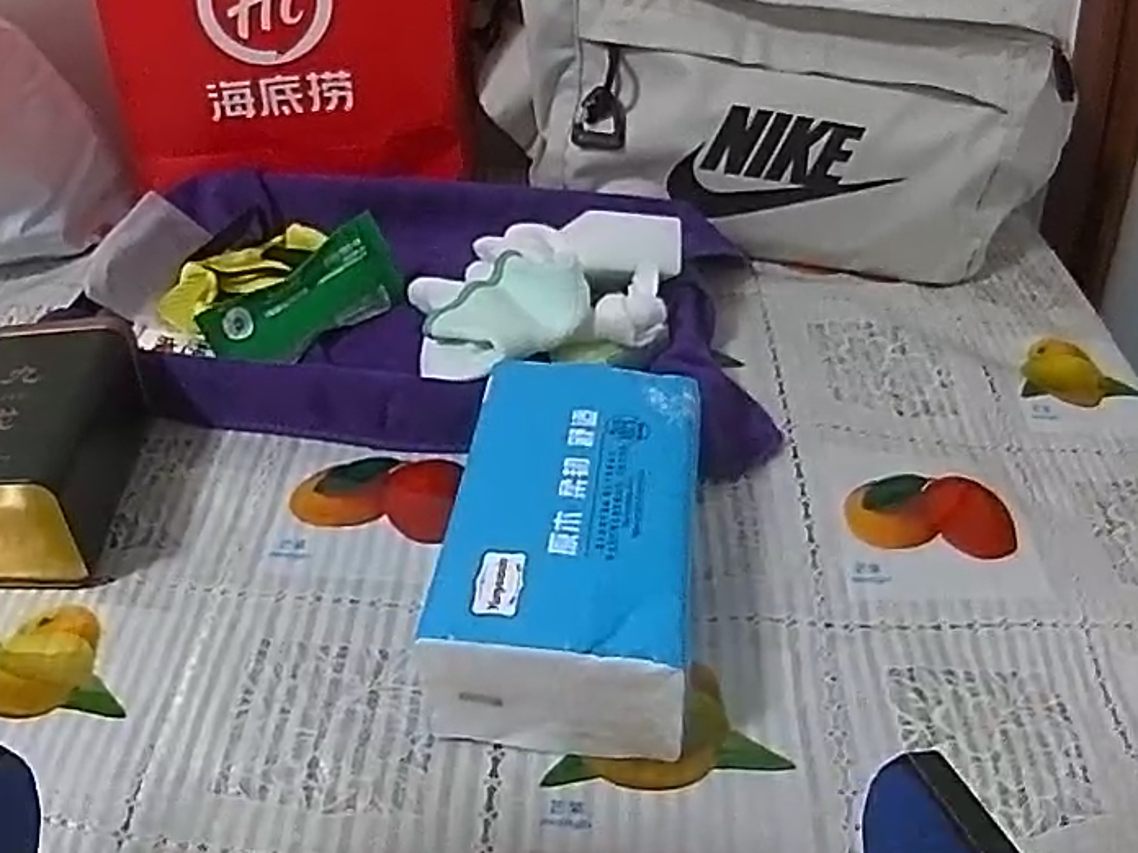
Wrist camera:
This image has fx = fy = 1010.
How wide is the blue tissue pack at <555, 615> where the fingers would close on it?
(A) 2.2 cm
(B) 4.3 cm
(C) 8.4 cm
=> C
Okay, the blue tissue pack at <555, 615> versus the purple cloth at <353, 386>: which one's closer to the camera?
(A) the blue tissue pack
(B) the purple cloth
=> A
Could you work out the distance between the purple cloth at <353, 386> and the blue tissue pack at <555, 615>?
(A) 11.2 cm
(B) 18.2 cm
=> B
